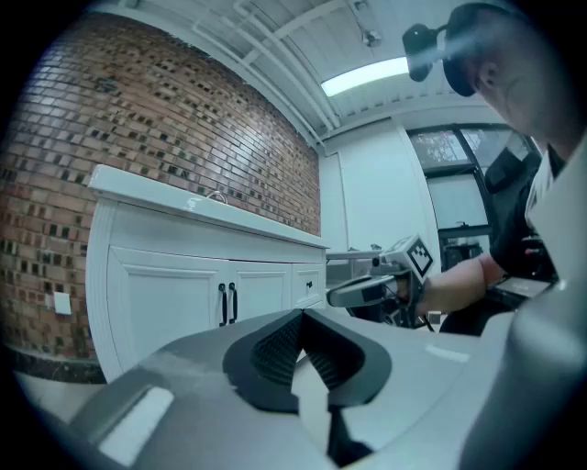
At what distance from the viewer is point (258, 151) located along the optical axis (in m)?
1.072

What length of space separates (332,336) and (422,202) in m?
1.760

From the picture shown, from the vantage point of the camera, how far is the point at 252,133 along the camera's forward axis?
1.037 m

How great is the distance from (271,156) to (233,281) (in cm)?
120.8

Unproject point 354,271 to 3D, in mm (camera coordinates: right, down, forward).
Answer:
(610, 371, 1349)

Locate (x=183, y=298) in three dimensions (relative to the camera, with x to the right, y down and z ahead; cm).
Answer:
(-27.7, 15.7, 27.0)

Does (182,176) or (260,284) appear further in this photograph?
(182,176)

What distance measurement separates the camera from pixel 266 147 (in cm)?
115.7

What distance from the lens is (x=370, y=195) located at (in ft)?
4.887

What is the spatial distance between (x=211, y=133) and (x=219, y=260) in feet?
3.116

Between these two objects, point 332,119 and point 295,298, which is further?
point 332,119

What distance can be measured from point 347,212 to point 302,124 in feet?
4.610

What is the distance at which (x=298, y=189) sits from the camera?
147.3 centimetres

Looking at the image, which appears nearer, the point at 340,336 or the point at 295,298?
the point at 340,336

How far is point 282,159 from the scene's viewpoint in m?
1.311

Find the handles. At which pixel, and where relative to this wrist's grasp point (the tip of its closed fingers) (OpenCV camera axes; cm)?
(224, 304), offset (-20.4, 13.6, 22.3)

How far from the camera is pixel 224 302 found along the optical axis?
1.095ft

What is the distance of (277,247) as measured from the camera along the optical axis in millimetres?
543
